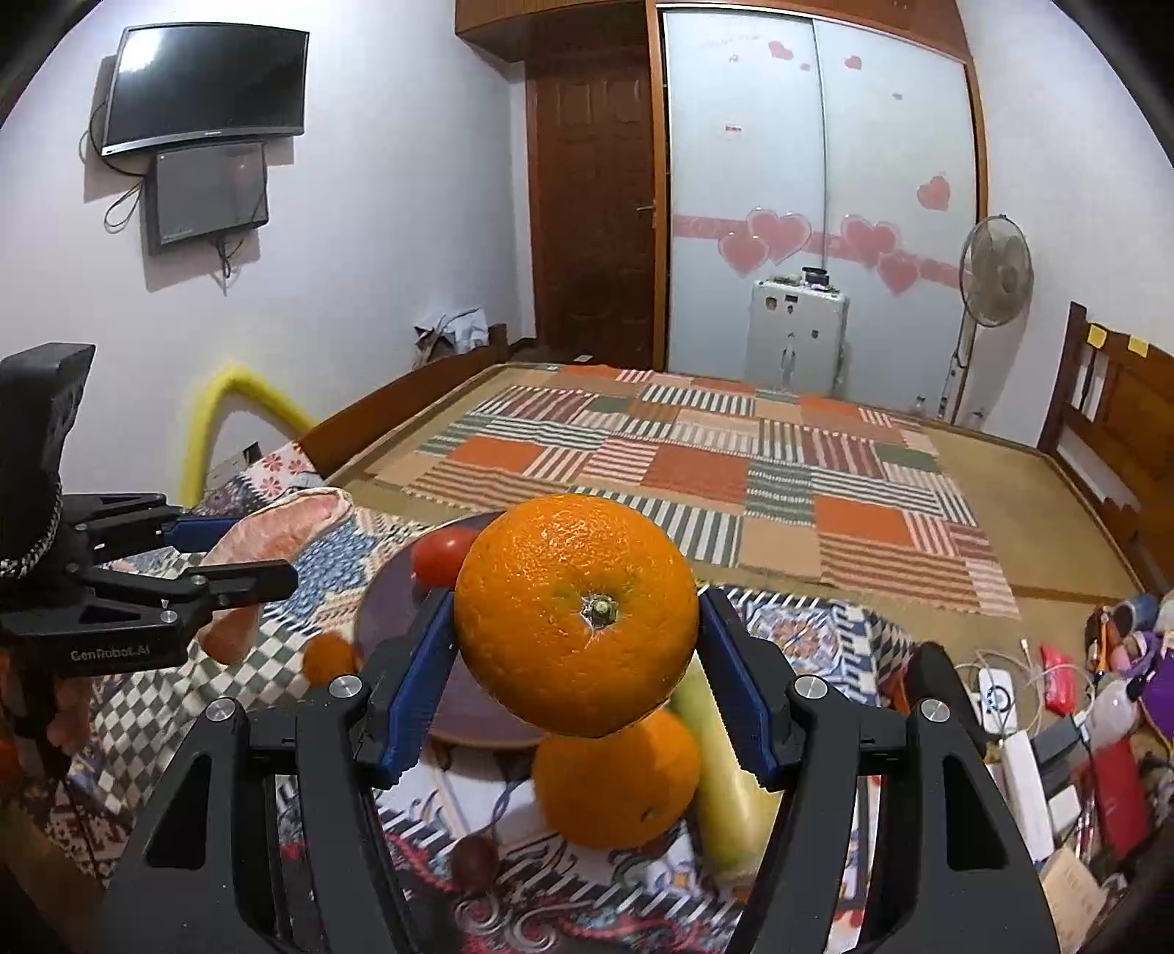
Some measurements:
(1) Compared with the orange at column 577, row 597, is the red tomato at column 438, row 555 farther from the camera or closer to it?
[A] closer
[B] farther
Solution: B
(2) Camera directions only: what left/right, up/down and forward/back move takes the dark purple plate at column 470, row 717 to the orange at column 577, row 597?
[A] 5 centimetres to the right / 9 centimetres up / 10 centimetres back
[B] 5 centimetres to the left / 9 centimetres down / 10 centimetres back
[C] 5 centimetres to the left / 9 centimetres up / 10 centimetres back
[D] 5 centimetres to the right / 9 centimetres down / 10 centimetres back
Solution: A
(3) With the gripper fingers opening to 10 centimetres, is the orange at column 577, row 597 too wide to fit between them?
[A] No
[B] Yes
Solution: A
